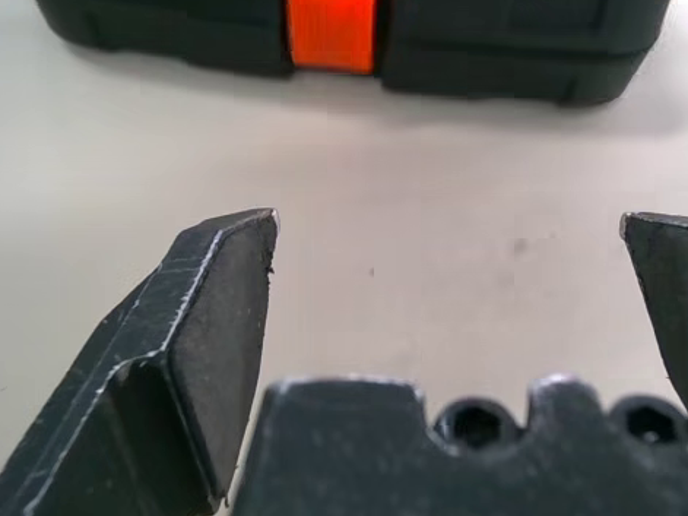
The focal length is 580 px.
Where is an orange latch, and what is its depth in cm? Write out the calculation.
Position in the image: (330, 6)
Opposite edges: (286, 11), (374, 15)
Size in the image = √((374 − 286)² + (15 − 11)²) = 88 px
True size ≈ 2.8 cm
Distance = focal length × true size ÷ size in the image = 580 × 2.8 ÷ 88 = 18.5 cm
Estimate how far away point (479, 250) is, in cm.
16.9
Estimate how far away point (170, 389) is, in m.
0.059
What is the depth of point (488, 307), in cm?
15.4
